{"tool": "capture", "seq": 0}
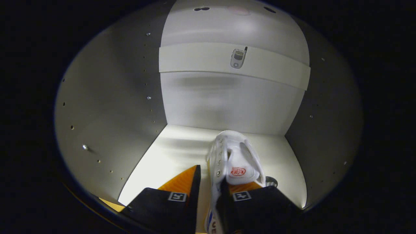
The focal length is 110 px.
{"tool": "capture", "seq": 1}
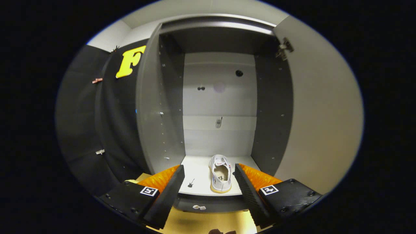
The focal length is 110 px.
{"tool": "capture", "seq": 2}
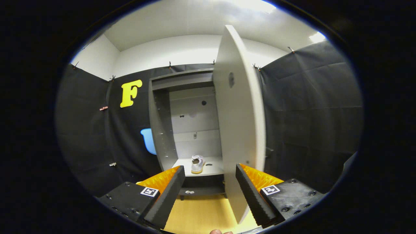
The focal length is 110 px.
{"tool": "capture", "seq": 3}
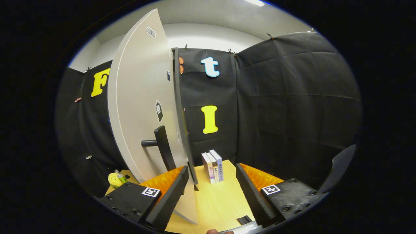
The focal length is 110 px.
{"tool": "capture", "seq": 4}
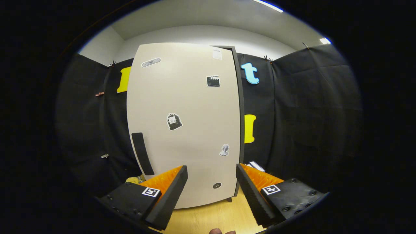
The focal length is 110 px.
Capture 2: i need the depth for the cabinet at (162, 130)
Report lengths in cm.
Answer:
58.7
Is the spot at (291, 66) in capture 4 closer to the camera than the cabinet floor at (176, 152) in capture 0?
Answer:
no
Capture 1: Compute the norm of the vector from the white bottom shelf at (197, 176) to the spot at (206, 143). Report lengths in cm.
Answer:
19.7
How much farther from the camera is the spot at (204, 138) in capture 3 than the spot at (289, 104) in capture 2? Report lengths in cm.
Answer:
27.8
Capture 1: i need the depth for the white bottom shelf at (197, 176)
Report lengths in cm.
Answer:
33.4
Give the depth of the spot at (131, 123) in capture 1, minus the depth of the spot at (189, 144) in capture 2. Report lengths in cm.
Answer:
-19.7
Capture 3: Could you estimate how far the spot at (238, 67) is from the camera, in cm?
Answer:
96.3
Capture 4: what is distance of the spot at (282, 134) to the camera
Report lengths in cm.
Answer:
83.9
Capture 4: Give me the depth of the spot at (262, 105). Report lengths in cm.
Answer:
90.3
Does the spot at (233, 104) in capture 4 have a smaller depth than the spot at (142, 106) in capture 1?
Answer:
no
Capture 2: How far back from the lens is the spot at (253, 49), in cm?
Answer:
101.8
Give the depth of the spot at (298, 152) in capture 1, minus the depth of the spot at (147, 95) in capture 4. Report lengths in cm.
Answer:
-5.5
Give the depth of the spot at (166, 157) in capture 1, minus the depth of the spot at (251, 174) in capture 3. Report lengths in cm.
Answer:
18.8
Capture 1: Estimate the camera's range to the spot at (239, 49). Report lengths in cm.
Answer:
38.3
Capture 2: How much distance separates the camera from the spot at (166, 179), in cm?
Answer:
9.8
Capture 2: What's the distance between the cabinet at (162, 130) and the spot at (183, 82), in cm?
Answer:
33.4
